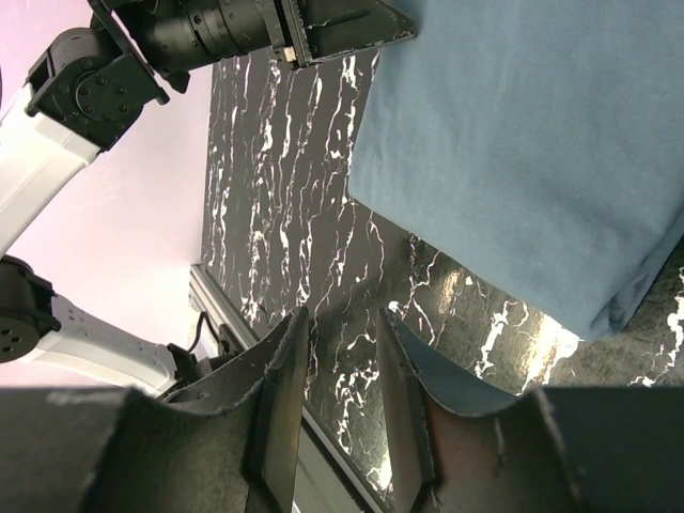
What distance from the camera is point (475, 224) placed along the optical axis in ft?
0.852

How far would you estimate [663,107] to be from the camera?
0.181 m

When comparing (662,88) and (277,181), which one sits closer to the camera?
(662,88)

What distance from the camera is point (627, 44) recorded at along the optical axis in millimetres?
191

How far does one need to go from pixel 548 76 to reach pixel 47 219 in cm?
79.1

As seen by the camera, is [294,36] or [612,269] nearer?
[612,269]

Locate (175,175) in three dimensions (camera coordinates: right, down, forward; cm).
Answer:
(-32.4, -16.2, 79.2)

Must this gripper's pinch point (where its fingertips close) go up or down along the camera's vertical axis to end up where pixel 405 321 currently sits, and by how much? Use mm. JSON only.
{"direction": "down", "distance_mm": 34}

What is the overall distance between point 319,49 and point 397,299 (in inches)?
8.40

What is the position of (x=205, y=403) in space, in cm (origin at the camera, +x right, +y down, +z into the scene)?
(-2.3, 2.3, 6.8)

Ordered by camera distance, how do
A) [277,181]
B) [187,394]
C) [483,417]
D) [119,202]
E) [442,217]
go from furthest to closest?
1. [119,202]
2. [277,181]
3. [442,217]
4. [187,394]
5. [483,417]

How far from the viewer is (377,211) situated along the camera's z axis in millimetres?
353

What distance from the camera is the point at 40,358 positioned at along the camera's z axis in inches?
17.03

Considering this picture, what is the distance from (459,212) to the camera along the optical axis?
0.269 metres

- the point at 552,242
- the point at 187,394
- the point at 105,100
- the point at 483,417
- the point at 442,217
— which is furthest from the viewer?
the point at 105,100

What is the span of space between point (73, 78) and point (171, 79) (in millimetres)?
71

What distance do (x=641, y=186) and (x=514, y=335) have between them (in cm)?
12.9

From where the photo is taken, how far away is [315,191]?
18.65 inches

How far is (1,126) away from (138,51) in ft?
0.380

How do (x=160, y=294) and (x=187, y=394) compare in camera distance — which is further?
(x=160, y=294)

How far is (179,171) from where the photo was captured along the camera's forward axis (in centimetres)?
79.1

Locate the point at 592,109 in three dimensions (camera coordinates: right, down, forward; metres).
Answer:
(0.121, -0.074, 0.203)

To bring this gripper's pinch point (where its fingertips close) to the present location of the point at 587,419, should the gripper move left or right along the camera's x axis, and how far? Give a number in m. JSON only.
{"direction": "right", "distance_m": 0.021}

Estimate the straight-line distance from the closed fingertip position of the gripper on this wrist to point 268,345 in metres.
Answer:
0.047

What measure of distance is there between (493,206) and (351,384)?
27.2 centimetres

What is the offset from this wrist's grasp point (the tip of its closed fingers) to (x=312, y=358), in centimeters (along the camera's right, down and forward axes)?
(-3.9, 9.9, 36.0)

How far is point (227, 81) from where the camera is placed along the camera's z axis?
65.5cm
